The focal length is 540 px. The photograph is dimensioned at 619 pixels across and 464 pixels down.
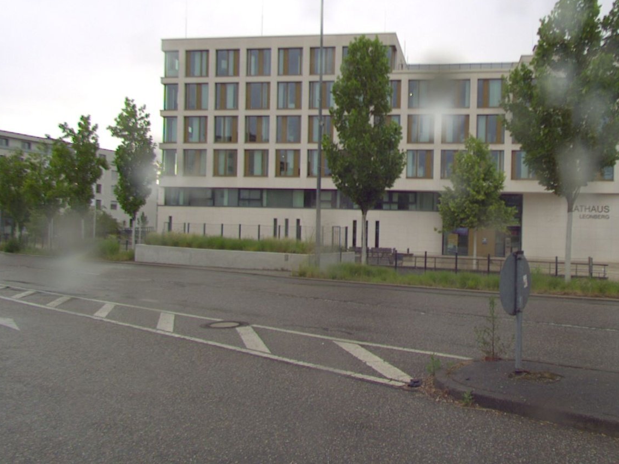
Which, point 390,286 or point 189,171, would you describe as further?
point 189,171

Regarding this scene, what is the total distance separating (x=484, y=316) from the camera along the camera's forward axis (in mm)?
9574

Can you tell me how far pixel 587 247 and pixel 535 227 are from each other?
492 centimetres

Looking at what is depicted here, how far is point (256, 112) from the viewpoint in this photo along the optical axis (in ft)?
180

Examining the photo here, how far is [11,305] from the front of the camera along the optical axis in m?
12.4

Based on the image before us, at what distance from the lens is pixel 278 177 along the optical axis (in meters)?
54.5

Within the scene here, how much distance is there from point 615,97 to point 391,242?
39.3 meters

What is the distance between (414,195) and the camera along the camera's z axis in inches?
2073

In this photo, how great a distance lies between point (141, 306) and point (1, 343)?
3.79m

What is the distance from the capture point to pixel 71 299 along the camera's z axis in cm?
1335

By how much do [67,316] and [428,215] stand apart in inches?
1764

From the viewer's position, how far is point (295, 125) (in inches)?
2243

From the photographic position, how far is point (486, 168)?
27.8 meters

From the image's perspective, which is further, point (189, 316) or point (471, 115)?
point (471, 115)

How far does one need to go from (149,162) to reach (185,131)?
31.1m

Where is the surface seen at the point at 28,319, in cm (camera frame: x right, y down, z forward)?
(-488, 149, 1032)

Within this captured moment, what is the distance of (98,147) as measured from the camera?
31003 millimetres

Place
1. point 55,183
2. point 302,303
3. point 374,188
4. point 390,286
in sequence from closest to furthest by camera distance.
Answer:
point 302,303, point 390,286, point 374,188, point 55,183

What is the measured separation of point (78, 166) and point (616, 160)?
26.3 meters

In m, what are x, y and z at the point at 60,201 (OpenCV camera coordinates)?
(-14.91, -1.86, 35.32)

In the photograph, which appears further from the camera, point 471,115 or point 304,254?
point 471,115

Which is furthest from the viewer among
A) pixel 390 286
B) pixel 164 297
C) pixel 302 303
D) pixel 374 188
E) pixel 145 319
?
pixel 374 188

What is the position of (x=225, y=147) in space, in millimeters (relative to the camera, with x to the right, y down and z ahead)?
(-8162, -8221, 55735)
